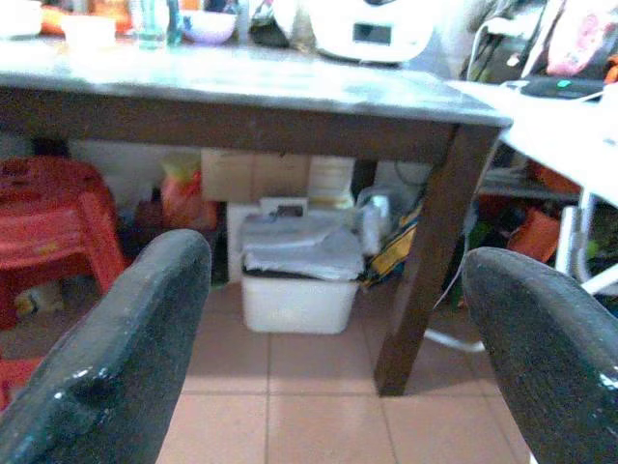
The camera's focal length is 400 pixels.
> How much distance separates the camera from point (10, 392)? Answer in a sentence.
That's 82.0 cm.
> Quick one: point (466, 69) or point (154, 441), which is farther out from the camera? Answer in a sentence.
Point (466, 69) is the farther one.
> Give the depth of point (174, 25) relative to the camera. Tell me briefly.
Estimated at 83.6 cm.
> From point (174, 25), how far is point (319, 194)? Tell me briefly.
Straight line: 56.2 cm.
